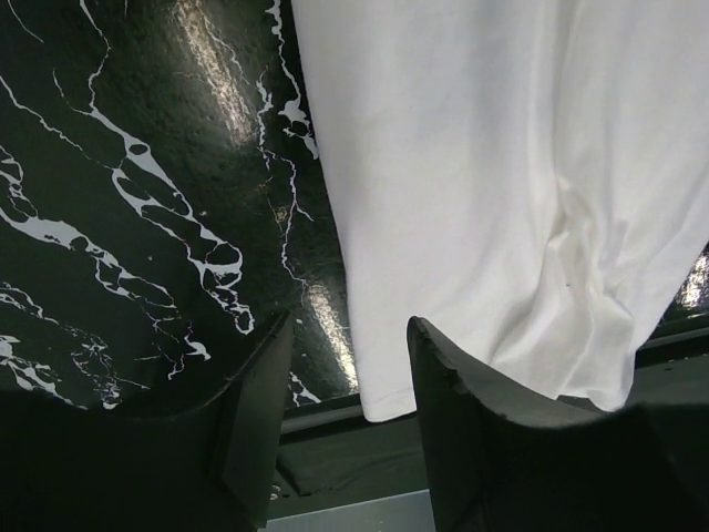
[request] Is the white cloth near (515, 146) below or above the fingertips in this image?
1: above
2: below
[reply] 1
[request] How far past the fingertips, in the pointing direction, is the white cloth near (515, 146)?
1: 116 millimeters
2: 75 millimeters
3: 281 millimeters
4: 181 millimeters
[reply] 2
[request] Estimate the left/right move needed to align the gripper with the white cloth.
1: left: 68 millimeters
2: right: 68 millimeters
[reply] 2
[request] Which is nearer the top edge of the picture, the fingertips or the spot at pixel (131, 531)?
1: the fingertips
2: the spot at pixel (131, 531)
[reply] 1
